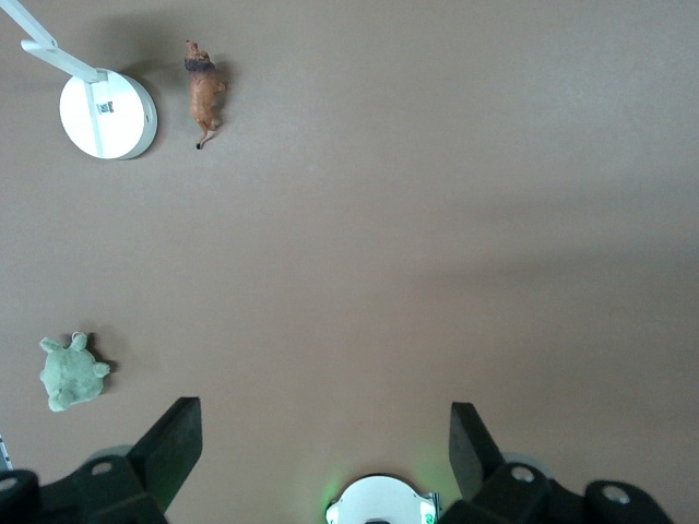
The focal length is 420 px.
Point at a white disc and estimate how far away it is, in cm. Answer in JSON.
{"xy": [107, 115], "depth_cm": 57.3}
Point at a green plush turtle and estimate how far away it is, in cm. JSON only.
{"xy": [71, 376], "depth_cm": 65.0}
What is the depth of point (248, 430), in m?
0.71
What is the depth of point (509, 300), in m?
0.64
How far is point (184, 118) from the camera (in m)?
0.60
